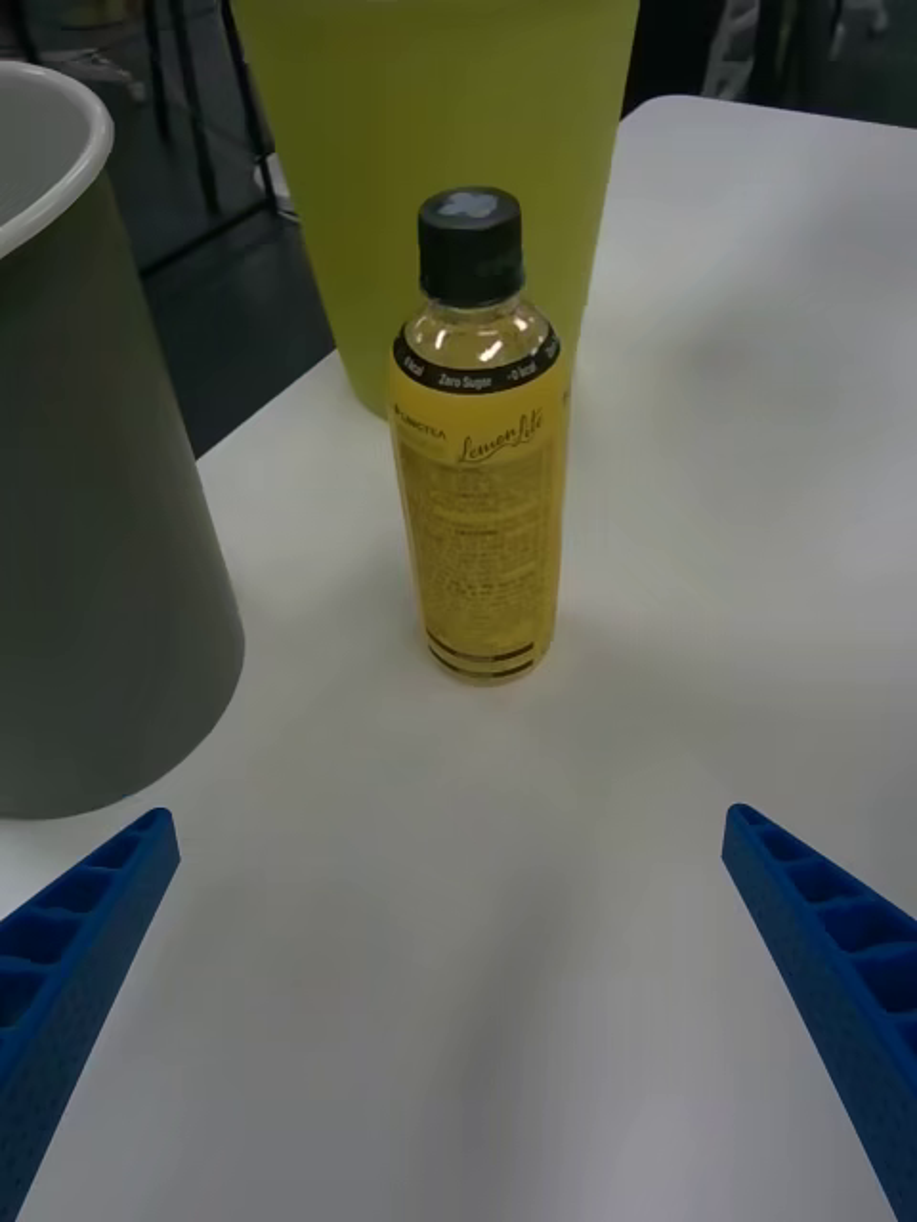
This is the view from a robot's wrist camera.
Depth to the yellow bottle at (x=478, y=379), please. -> 22.7 cm
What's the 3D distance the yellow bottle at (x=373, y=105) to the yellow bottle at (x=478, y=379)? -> 17.6 cm
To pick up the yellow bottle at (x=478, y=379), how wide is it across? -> 5.8 cm
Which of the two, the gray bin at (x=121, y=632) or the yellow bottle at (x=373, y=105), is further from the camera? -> the yellow bottle
